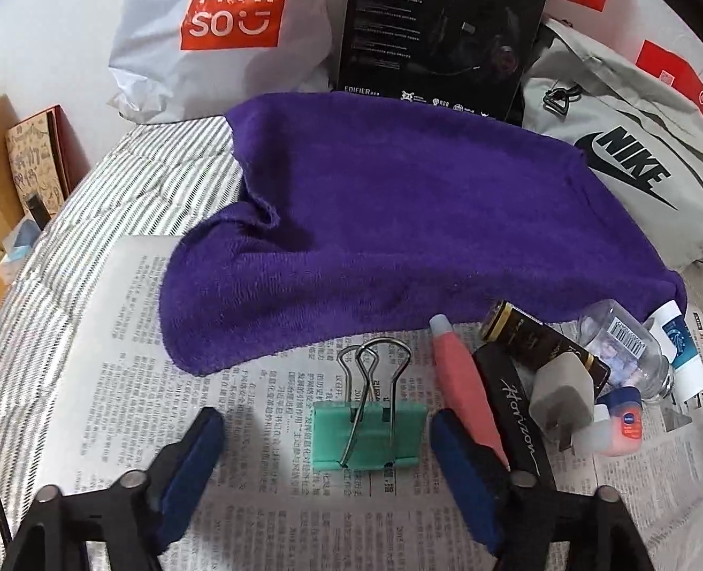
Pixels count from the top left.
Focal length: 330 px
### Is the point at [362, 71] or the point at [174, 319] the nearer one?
The point at [174, 319].

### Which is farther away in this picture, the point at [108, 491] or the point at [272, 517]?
The point at [272, 517].

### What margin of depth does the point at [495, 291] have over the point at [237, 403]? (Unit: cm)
2.5 centimeters.

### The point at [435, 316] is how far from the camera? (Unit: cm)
14.8 centimeters.

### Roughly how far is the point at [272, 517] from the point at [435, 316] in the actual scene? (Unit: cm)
11.0 centimeters.

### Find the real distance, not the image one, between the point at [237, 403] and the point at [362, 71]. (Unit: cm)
34.8 centimeters.

